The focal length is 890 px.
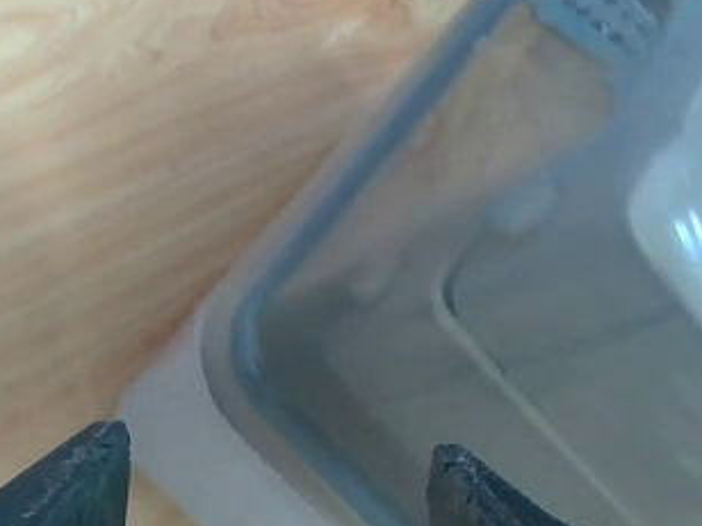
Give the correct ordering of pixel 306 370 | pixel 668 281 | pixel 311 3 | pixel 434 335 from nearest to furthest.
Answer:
pixel 668 281
pixel 434 335
pixel 306 370
pixel 311 3

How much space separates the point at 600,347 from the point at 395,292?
4.4 cm

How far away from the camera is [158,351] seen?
0.298m

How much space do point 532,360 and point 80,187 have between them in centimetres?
18.4

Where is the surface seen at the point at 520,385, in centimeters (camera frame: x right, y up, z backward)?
(3.4, -2.5, -18.0)

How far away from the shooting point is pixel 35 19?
31.1 centimetres

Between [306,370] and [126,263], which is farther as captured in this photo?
[126,263]

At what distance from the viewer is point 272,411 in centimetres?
21.0

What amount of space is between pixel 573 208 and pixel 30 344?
0.182 m

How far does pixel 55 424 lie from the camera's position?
27.0 cm

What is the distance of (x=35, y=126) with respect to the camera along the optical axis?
0.978 feet

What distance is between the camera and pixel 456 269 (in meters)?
0.179

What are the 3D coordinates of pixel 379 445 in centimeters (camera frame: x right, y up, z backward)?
(0.7, -4.3, -20.7)

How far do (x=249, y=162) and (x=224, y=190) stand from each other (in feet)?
0.058

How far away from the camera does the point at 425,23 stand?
42.8 cm

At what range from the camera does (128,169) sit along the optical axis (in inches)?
12.35

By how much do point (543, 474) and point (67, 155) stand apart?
0.645ft

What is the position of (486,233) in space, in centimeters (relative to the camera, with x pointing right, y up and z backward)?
(2.6, 0.5, -17.5)

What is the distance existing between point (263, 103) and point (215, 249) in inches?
2.72

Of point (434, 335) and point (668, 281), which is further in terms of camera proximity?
point (434, 335)

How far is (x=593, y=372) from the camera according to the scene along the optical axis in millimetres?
171

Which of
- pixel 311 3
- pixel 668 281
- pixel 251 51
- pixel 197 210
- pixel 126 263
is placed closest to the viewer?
pixel 668 281

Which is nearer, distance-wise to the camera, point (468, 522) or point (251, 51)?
point (468, 522)
